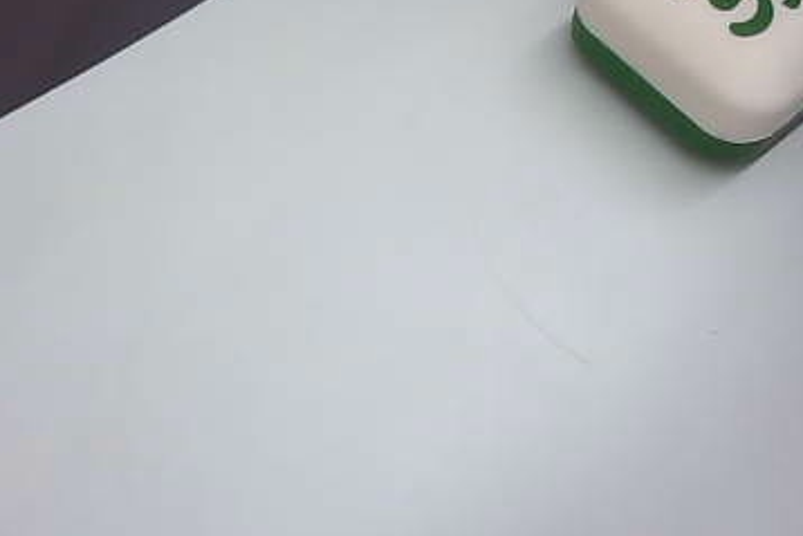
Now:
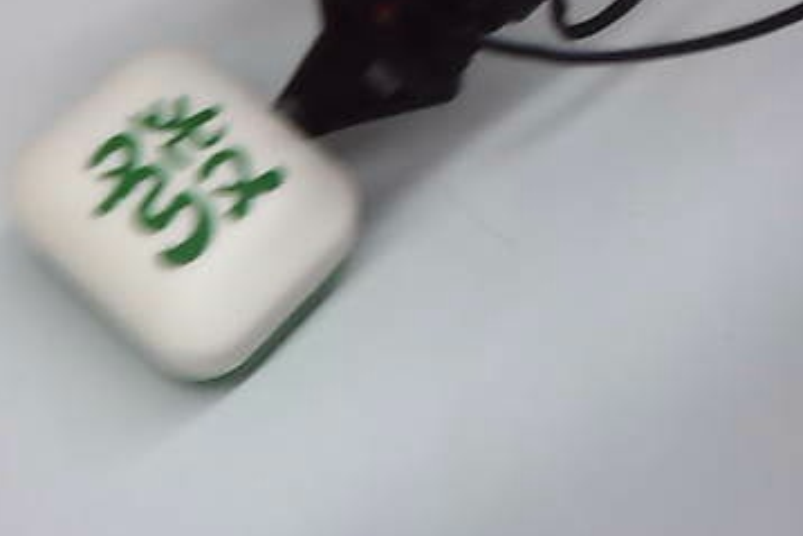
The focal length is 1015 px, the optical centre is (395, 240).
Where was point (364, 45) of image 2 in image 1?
moved
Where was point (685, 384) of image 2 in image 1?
[780, 509]
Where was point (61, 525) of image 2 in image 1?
out of view
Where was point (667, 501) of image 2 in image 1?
out of view
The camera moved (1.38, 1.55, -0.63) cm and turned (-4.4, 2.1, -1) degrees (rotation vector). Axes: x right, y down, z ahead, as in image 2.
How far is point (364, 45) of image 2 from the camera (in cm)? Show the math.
Match in image 1: it moved, so can't triangulate
Depth: about 32.6 cm
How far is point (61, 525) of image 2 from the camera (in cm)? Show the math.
Match in image 1: out of view, so can't triangulate
Depth: about 34.3 cm
